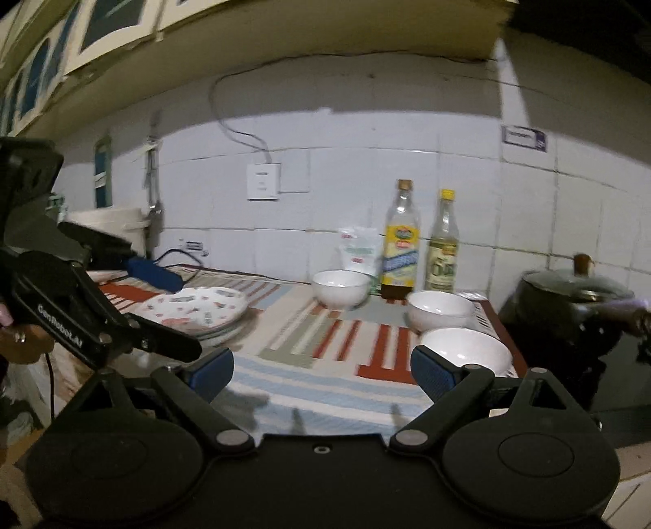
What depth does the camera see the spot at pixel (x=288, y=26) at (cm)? 45.3 cm
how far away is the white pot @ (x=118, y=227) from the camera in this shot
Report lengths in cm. 70.7 cm
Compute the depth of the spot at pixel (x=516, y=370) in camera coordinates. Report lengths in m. 0.366 m
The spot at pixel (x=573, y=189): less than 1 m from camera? Yes
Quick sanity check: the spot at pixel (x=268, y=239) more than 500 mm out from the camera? Yes
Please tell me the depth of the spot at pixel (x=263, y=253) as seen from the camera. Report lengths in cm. 79.7 cm
